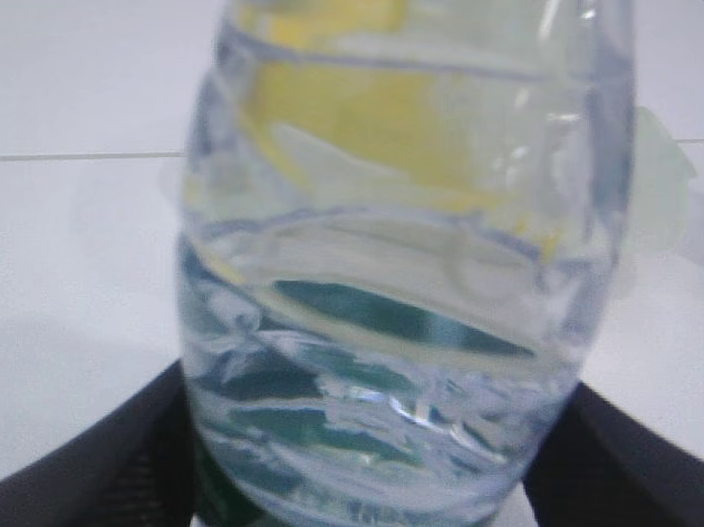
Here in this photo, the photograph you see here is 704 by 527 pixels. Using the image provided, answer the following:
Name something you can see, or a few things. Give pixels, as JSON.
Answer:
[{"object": "bottle", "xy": [408, 275]}]

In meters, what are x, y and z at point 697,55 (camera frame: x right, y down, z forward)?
(0.404, -0.244, 0.636)

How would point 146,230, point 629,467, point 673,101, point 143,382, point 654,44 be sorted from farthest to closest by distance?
point 654,44, point 673,101, point 146,230, point 143,382, point 629,467

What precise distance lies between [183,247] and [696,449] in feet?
0.693

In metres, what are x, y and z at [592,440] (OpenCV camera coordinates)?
(0.036, 0.027, 0.084)

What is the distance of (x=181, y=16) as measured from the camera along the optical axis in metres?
0.519

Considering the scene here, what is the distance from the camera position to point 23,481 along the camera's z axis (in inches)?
2.89

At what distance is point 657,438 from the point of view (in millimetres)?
84

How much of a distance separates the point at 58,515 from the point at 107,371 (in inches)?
5.23

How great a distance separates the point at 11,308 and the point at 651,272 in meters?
0.283

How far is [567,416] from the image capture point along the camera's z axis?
0.092 metres

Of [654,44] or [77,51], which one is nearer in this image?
[77,51]

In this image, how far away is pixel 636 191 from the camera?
0.257 metres

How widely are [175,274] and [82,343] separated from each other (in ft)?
0.151

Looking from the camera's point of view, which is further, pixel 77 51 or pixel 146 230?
pixel 77 51

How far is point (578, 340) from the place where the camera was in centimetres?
22.9

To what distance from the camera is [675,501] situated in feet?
0.219

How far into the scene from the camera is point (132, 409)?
0.306ft
